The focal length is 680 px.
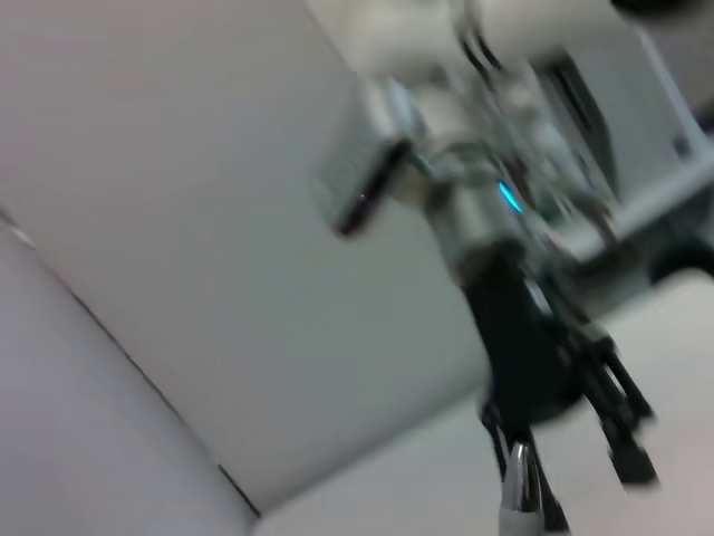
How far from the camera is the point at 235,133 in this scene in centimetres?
71.7

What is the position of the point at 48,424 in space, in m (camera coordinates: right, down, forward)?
(-0.279, 0.143, 0.638)

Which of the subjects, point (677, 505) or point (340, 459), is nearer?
point (677, 505)

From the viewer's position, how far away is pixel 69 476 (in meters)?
0.623

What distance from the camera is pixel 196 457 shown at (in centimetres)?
82.2

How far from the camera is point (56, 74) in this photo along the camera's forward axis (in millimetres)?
695

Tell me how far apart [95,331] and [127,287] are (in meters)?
0.063

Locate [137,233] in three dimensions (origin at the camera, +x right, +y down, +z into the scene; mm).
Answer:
(-237, -41, 764)

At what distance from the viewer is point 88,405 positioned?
0.704 metres

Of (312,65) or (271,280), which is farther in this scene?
(271,280)

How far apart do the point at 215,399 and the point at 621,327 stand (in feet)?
1.534

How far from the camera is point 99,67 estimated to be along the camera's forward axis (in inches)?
27.29

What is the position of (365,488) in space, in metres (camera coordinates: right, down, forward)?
(0.017, 0.233, 0.732)

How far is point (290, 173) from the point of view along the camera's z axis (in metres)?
0.730

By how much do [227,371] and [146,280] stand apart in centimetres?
14.3

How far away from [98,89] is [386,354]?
1.397 feet

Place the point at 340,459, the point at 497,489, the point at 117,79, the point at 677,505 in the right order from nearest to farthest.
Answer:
the point at 677,505
the point at 497,489
the point at 117,79
the point at 340,459

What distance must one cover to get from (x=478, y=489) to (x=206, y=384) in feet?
1.163

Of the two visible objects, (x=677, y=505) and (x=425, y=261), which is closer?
(x=677, y=505)

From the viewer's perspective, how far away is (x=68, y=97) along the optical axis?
27.77 inches

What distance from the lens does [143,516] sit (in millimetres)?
679

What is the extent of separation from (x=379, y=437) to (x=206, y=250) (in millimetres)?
292

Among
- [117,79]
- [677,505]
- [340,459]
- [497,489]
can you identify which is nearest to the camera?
[677,505]
